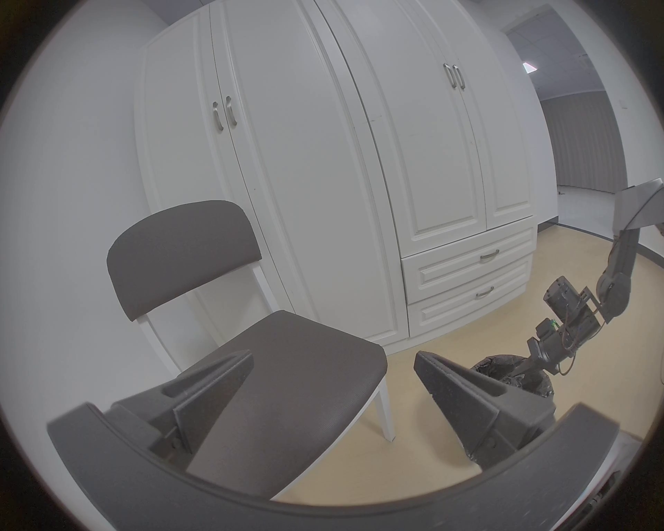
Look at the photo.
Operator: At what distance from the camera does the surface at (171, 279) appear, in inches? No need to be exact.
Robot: Approx. 13 inches.
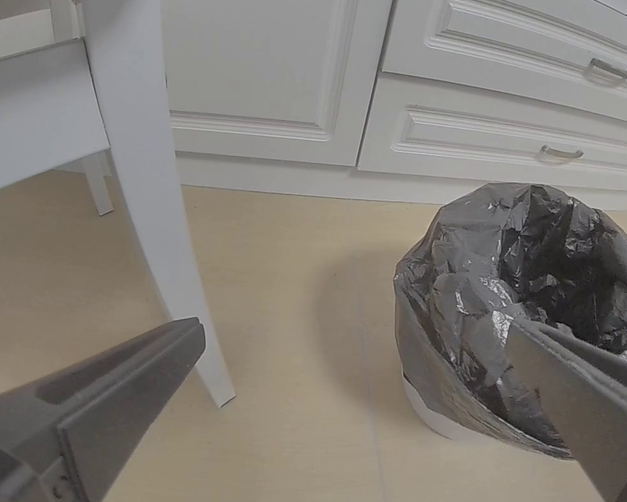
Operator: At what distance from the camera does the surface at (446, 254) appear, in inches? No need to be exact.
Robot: Approx. 9 inches.
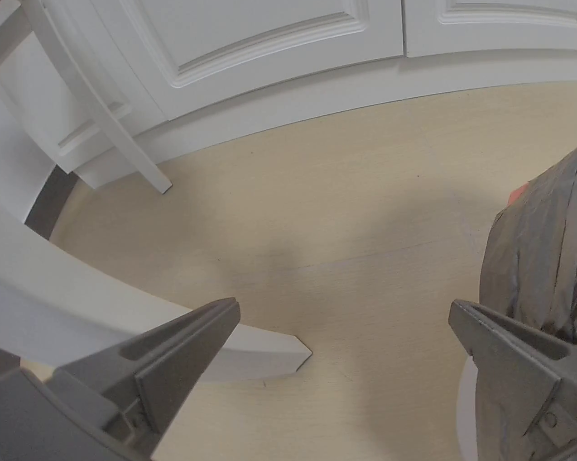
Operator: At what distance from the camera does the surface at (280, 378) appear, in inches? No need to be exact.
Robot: Approx. 8 inches.
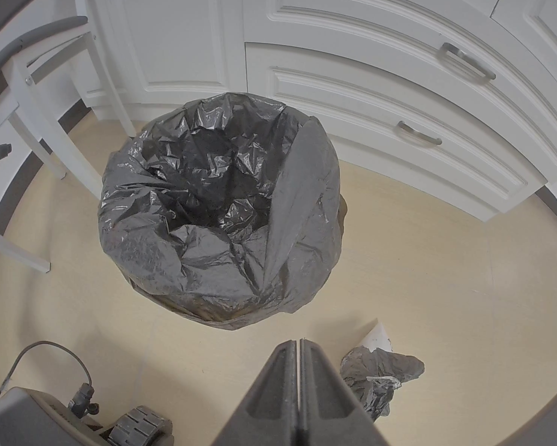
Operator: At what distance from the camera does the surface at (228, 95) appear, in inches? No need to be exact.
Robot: Approx. 8 inches.
